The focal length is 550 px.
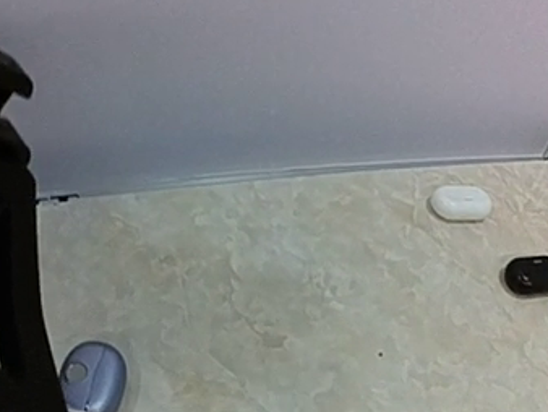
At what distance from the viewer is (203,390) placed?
1.254 ft

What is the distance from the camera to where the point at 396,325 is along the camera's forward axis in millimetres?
444

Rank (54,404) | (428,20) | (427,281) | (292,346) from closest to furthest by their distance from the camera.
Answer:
(54,404)
(292,346)
(427,281)
(428,20)

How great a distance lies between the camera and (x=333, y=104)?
0.58m

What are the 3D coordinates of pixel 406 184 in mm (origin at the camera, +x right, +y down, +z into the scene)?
(138, -24, 571)

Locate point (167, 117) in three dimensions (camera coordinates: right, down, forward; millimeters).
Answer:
(-105, -88, 541)

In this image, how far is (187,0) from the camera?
457mm

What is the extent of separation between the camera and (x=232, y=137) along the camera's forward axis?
58.2 centimetres

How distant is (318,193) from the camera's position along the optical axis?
1.777ft

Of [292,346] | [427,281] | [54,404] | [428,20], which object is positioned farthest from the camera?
[428,20]

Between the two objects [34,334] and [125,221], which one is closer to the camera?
[34,334]

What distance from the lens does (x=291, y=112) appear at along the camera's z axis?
57.6 cm

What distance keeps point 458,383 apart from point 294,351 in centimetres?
13.5

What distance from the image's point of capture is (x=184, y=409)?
1.213 feet

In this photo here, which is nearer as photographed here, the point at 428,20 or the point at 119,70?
the point at 119,70

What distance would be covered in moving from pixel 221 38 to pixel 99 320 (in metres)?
0.27

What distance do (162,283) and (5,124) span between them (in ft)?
1.04

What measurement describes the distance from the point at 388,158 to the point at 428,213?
11.9cm

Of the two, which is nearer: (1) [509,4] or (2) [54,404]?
(2) [54,404]

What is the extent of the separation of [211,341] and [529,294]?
0.985 ft

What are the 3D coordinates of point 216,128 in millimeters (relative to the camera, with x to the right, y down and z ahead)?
(-59, -80, 568)

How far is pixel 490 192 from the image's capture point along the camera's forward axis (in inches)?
22.92

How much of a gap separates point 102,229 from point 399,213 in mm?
283
